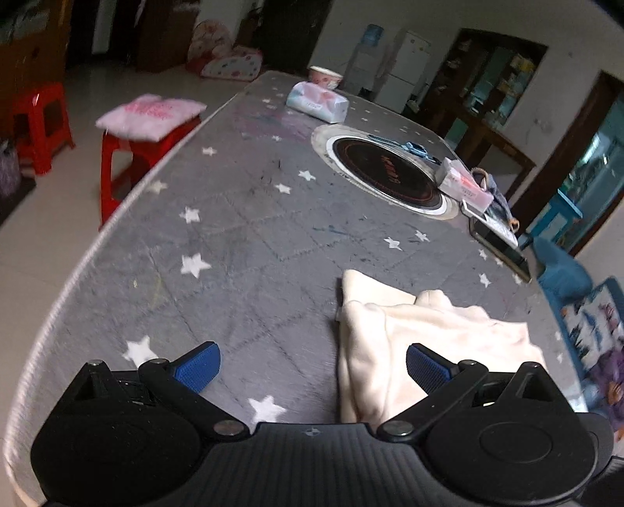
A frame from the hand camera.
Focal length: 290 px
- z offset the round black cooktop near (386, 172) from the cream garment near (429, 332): 26.3 centimetres
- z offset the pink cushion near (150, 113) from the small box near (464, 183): 16.8 centimetres
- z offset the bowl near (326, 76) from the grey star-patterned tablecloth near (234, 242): 51.6 centimetres
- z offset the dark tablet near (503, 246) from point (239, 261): 22.3 centimetres
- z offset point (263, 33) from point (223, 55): 56.6 centimetres
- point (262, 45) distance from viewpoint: 331.5 centimetres
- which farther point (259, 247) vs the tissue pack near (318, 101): the tissue pack near (318, 101)
